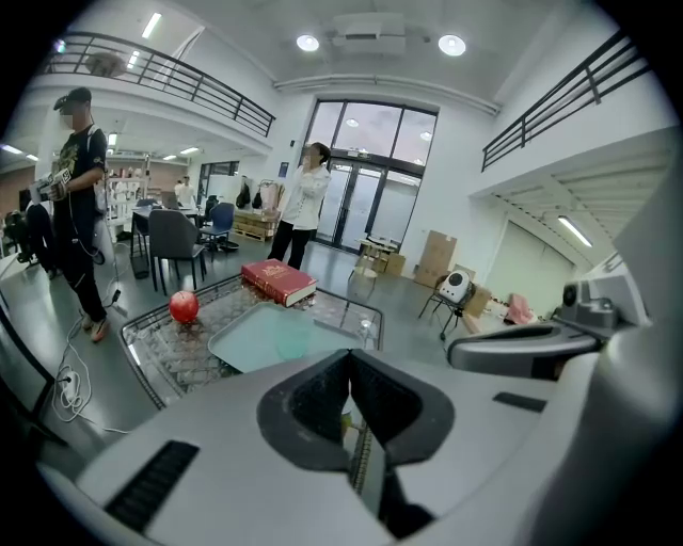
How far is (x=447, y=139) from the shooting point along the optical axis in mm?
2879

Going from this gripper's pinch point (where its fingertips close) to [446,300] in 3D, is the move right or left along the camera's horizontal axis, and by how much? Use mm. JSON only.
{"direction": "right", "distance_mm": 1299}

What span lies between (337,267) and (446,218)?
2.87 meters

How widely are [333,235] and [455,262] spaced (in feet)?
10.76

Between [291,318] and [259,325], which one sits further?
[259,325]

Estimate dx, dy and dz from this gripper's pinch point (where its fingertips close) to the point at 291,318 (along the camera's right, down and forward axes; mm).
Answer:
(-123, 48, 231)

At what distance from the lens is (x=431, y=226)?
11.645 ft

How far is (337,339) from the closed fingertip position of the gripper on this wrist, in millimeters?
350

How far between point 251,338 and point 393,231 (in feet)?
13.61

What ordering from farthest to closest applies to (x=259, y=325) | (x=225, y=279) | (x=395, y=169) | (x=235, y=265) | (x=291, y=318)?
1. (x=395, y=169)
2. (x=235, y=265)
3. (x=225, y=279)
4. (x=259, y=325)
5. (x=291, y=318)

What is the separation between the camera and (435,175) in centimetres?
323.5

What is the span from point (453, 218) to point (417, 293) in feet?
7.00

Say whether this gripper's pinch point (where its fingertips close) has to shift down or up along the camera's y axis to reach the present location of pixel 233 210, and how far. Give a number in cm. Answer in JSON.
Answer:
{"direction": "up", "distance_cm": 96.5}

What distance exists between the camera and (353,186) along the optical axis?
397.0 cm

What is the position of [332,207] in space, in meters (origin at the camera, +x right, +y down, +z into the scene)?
(-0.313, -1.803, 4.251)

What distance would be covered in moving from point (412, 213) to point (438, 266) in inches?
55.23

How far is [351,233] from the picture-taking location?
14.054ft

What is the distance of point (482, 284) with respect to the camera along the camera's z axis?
3.47 metres

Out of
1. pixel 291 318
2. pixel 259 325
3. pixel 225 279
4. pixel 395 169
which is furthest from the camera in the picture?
pixel 395 169

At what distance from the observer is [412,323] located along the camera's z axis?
6.383ft

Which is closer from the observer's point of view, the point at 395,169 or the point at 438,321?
the point at 438,321

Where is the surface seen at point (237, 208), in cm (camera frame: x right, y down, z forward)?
(-305.0, -184.8, 396.4)

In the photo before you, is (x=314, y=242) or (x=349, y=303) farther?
(x=314, y=242)

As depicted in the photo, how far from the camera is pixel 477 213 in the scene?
3.14 meters

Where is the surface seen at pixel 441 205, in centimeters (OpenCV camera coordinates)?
(233.6, -162.3, 336.6)

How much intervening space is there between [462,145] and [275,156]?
5003 mm

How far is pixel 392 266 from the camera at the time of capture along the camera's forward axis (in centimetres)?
366.4
